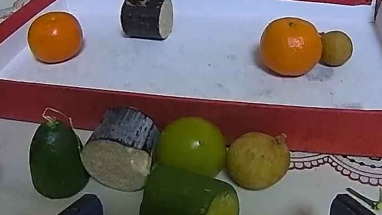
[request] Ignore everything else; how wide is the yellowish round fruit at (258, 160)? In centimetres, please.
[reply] Best guess: 3.1 cm.
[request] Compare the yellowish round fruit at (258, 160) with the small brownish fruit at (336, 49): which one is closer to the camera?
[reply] The yellowish round fruit sits closer.
